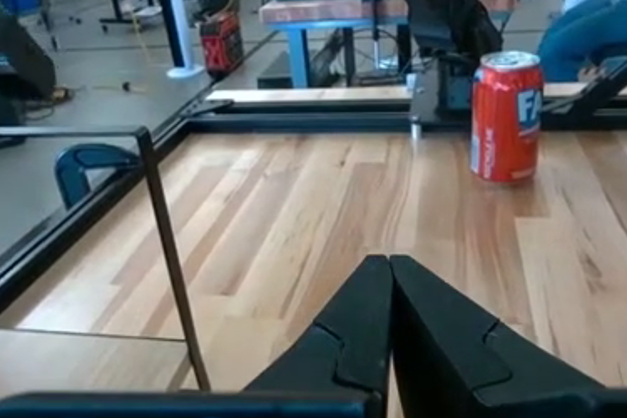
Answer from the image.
depth from camera for the red can at <507, 92>

The camera is 49.9 centimetres from the red can at <507, 92>.

Tell me how long the red can at <507, 92> is, end to end.

close to 12.5 centimetres

How much is the width of the red can at <507, 92>?

That'd be about 6.1 centimetres.

